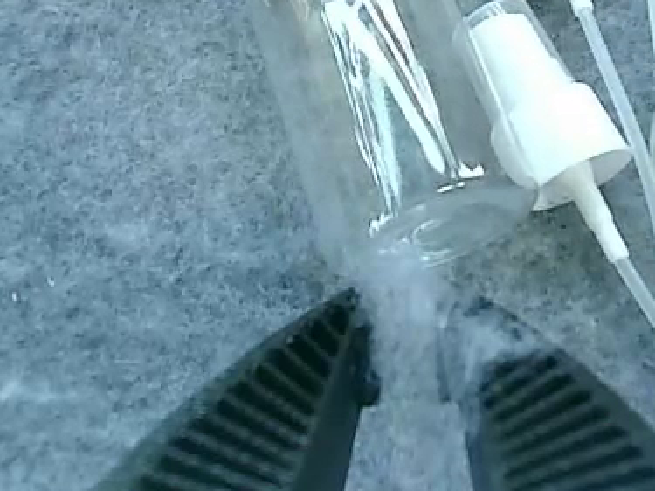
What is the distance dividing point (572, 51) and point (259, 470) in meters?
0.12

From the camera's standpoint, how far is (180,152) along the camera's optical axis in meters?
0.18

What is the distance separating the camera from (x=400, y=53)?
14.3 centimetres

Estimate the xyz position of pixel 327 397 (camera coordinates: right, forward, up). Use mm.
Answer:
(0, 110, -21)

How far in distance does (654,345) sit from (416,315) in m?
0.06

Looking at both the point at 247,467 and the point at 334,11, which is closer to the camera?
the point at 247,467

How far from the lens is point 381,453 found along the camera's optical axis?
15.4cm

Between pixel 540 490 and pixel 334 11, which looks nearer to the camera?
pixel 540 490

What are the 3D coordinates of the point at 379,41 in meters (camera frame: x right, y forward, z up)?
(0.010, 0.144, 0.038)

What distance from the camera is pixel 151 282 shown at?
17.2cm

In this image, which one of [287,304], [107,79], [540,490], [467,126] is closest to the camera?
[540,490]

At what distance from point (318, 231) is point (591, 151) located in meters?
0.06

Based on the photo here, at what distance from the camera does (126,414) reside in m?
0.17

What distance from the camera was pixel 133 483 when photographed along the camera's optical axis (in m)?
0.09

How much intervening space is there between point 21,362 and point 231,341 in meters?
0.04

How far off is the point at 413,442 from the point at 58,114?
0.11 meters

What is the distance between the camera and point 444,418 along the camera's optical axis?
0.504ft

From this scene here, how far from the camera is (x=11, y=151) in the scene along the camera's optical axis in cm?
18.7

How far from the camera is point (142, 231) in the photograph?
17.6 cm

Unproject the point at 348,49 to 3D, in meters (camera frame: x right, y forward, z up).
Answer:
(0.004, 0.145, 0.037)

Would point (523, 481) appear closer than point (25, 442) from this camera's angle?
Yes

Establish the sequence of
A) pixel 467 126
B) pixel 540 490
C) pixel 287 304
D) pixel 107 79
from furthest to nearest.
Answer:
pixel 107 79
pixel 287 304
pixel 467 126
pixel 540 490

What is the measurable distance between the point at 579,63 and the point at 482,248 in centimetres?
4.7
